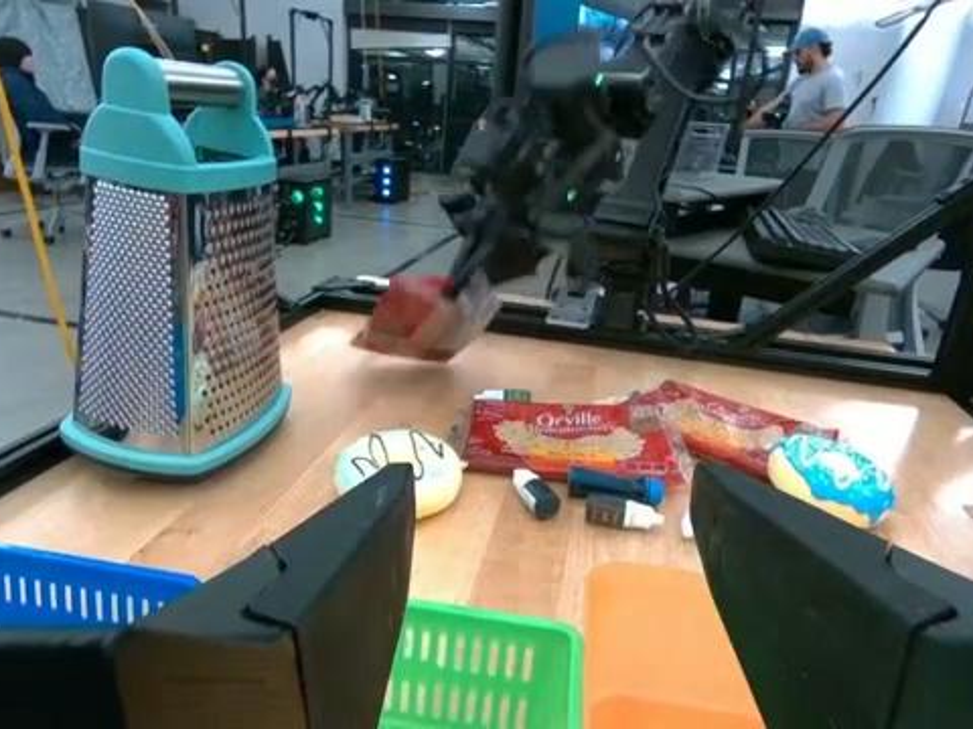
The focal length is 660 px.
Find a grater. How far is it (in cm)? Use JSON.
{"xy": [183, 391], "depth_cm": 40.9}
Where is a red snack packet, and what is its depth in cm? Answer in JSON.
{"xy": [426, 325], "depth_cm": 57.1}
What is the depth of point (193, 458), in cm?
42.2
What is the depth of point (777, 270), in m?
0.957
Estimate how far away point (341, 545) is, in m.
0.075
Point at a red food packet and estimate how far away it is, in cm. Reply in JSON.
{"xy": [542, 436], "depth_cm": 51.2}
